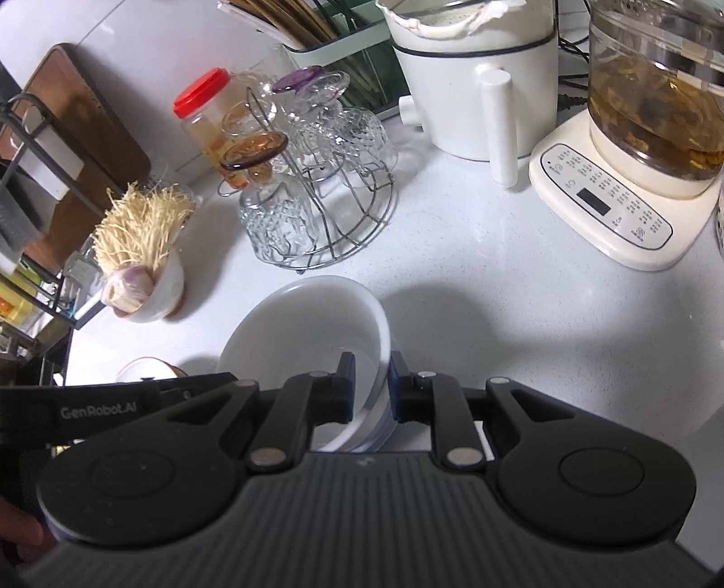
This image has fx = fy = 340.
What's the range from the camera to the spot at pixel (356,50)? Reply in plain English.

In this image, the depth of the spot at pixel (356,50) is roughly 13.3 inches.

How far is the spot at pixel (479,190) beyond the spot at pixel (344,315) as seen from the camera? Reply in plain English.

Seen from the camera, the spot at pixel (479,190) lies further off than the spot at pixel (344,315) by about 5.4 inches.

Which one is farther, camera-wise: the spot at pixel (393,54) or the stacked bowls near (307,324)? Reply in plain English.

Depth comparison of the spot at pixel (393,54) and the stacked bowls near (307,324): the farther is the spot at pixel (393,54).

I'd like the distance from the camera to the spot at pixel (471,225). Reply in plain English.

The camera's distance to the spot at pixel (471,225) comes out to 11.8 inches.

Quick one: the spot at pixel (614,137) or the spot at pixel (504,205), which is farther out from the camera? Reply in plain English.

Comparing how far the spot at pixel (504,205) and the spot at pixel (614,137) are from the camera, the farther is the spot at pixel (504,205).

